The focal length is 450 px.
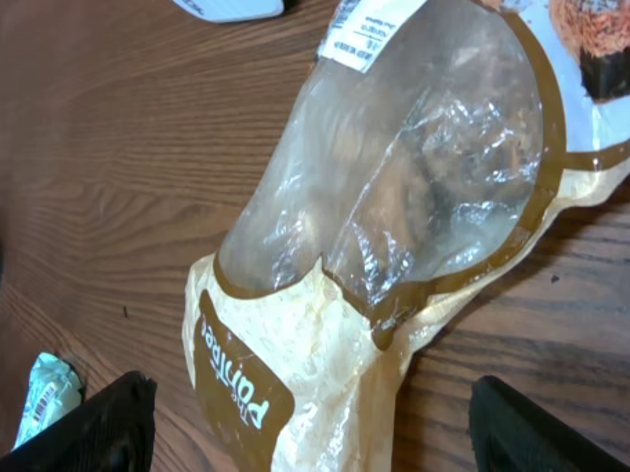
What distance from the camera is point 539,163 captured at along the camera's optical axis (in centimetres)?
11.0

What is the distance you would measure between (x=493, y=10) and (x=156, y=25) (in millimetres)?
294

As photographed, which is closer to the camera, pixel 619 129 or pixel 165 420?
pixel 619 129

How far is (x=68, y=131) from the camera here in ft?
1.442

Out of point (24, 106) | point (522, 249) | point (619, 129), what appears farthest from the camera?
point (24, 106)

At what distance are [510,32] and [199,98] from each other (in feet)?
0.694

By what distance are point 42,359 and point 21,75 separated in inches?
16.24

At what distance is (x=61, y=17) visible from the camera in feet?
1.665

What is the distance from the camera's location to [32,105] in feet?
1.767

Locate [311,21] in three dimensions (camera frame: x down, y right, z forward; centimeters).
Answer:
(-10.6, -0.1, 22.0)

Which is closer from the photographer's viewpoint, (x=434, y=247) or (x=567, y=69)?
(x=567, y=69)

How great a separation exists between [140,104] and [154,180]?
7.1 centimetres

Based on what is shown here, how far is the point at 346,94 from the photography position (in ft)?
0.494

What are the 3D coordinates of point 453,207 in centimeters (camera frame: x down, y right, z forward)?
(-0.8, 4.0, 12.7)

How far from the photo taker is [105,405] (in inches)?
3.02

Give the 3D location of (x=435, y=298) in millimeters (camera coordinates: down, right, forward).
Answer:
(19, 37, 134)

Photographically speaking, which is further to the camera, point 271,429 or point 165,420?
point 165,420

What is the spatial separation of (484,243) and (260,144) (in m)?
0.144

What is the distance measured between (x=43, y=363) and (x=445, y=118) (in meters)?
0.385

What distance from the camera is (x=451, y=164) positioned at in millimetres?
126

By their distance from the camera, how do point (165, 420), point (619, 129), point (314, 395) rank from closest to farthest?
1. point (619, 129)
2. point (314, 395)
3. point (165, 420)

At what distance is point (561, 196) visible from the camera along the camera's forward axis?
109 mm

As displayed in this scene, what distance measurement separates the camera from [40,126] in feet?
1.647
